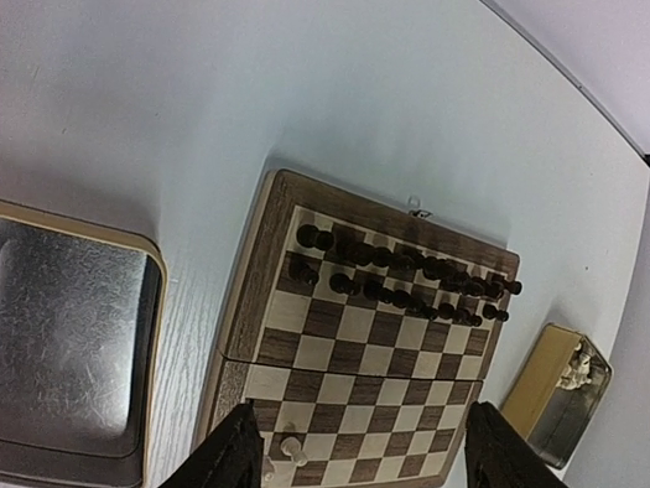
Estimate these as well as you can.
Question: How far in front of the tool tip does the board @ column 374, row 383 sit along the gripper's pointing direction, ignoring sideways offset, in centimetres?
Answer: 19.0 centimetres

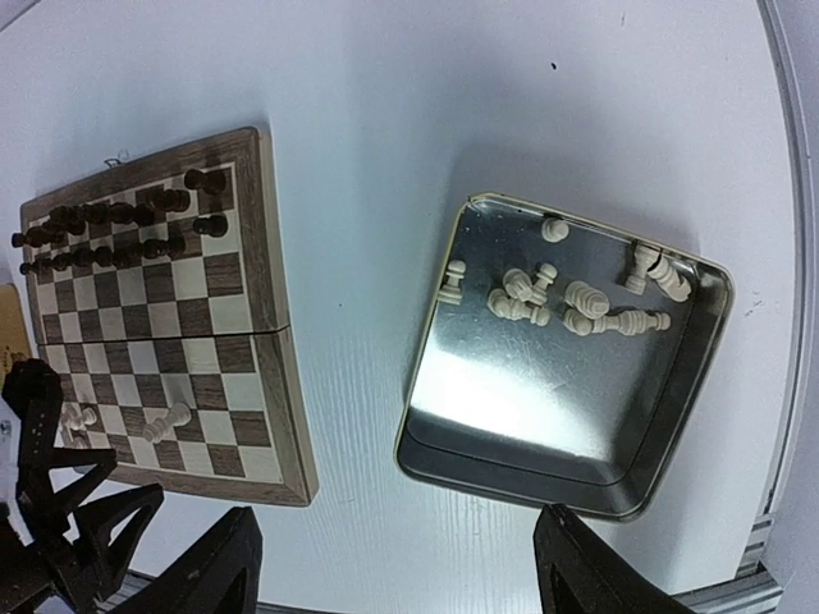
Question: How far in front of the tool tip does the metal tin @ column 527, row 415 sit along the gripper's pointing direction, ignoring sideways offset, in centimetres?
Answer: 17.5 centimetres

